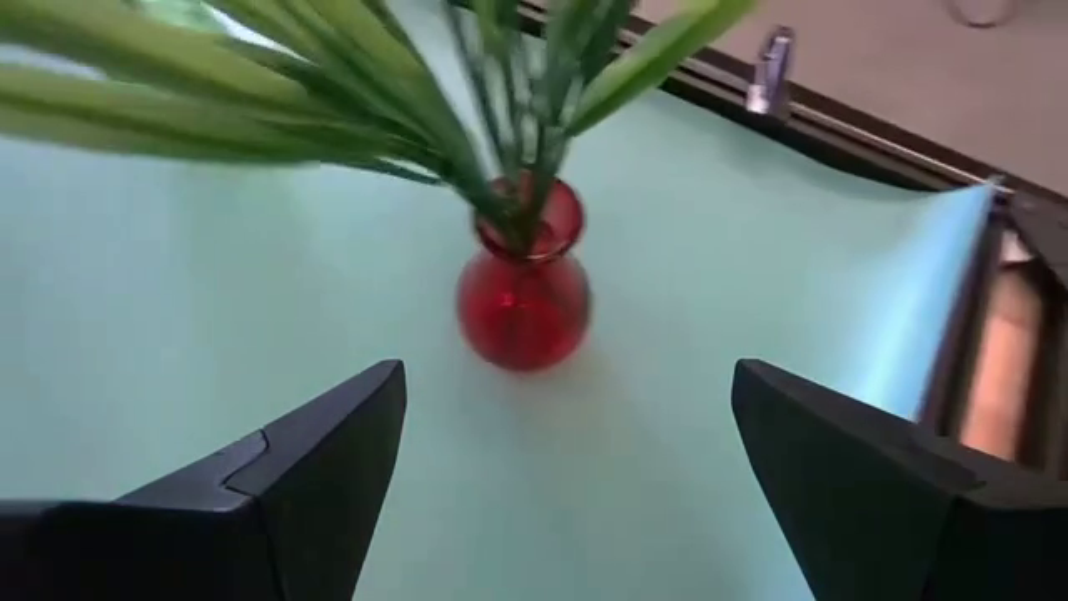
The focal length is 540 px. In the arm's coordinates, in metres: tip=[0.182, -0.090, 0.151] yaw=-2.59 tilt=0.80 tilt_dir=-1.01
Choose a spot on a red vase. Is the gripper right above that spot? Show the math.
Red vase: pixel (521, 301)
Spot straight below the gripper: (557, 482)
Gap right in the image ≈ -0.017 m
Gap up in the image ≈ 0.072 m
Image right, in the arm's axes = (cos(yaw), sin(yaw)) = (cos(-2.59), sin(-2.59)) = (-0.852, -0.524)
Image up, in the arm's axes = (-sin(yaw), cos(yaw)) = (0.524, -0.852)
Move = gap right × image right + gap up × image up = -0.017 × (-0.852, -0.524) + 0.072 × (0.524, -0.852) = (0.052, -0.052) m
Goal = tip + move = (0.182, -0.090) + (0.052, -0.052) = (0.234, -0.142) m
Distance to move = √(0.052² + (-0.052)²) = 0.074 m
Lined up (within 0.02 m)? 0.074 ≥ 0.02, so no
